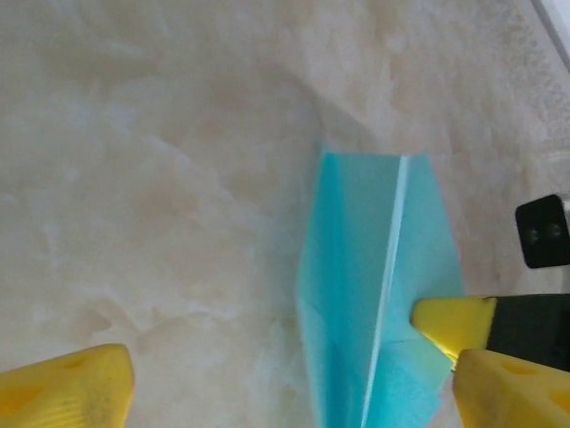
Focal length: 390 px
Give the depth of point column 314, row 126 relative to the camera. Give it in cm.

22.4 centimeters

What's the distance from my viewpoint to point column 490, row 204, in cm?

37.2 centimeters

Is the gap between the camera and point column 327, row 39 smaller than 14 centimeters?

no

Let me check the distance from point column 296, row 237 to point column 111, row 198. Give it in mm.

97 millimeters

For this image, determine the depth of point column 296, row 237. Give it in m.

0.211 meters

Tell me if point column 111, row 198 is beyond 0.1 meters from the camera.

yes

